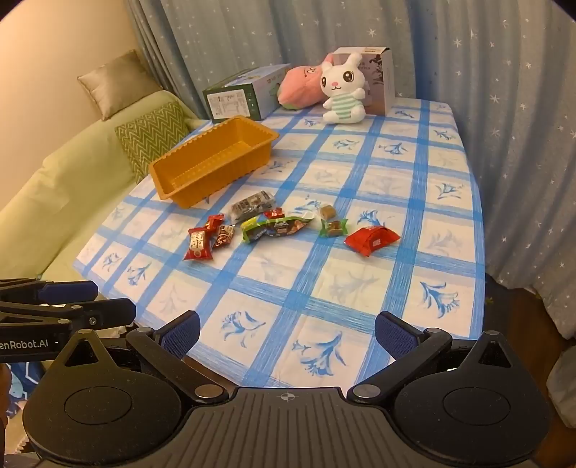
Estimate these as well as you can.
From this vantage point, how far off is the spot at pixel <497, 341>? About 2.5 inches
At what distance from the camera does the spot at pixel <110, 117> appear? About 47.1 inches
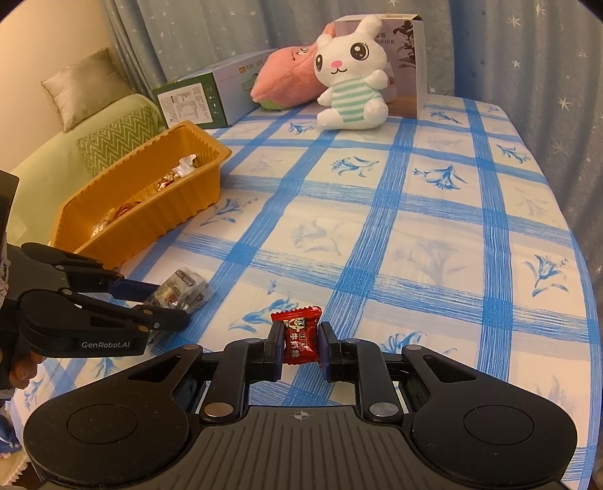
From this vantage point, how far off is the spot at pixel <311, 314>? About 5.8 inches
At what distance from the camera does the spot at pixel <361, 297> appear? About 8.6 inches
